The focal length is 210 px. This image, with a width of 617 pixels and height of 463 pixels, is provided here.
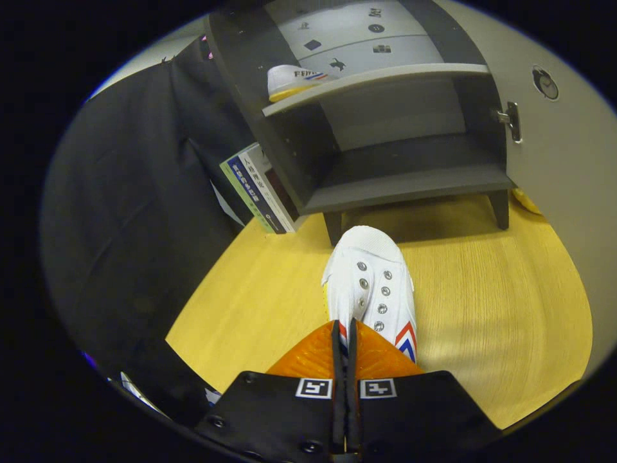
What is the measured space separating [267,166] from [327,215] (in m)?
0.207

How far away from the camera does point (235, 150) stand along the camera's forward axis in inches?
29.11

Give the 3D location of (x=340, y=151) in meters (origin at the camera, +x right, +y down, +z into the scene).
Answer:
(0.080, -0.259, 0.549)

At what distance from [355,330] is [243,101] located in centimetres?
33.2

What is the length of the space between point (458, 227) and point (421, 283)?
14.3 cm

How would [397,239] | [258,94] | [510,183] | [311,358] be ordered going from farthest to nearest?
[397,239] > [258,94] > [510,183] > [311,358]

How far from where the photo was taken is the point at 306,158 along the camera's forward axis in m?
0.386

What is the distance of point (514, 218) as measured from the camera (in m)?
0.243

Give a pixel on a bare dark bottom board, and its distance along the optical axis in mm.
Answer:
(407, 183), 280 mm

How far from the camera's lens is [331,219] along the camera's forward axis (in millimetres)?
376

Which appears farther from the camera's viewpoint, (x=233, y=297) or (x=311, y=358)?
(x=233, y=297)

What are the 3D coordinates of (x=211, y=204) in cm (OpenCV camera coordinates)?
(-41.3, -13.2, 81.5)

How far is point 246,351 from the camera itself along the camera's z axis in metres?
0.311

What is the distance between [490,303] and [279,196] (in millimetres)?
472

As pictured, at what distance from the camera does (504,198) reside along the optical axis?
0.719 ft

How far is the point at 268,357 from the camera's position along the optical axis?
0.920ft

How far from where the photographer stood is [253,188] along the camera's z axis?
483 millimetres

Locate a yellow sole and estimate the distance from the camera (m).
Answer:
[278, 96], 0.246 m

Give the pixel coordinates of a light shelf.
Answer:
(375, 80)

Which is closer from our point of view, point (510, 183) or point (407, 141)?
point (510, 183)
